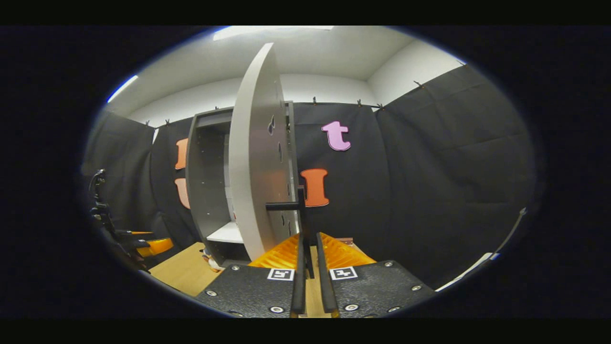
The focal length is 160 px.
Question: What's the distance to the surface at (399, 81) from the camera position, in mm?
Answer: 1069mm.

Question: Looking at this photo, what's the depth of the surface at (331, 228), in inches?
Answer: 37.9in.

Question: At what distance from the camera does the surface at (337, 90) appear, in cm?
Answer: 159.8cm.

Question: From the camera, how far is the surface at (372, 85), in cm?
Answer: 157.0cm.

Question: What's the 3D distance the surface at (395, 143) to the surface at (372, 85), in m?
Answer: 1.267m.

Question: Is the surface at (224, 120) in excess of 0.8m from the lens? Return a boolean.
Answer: False

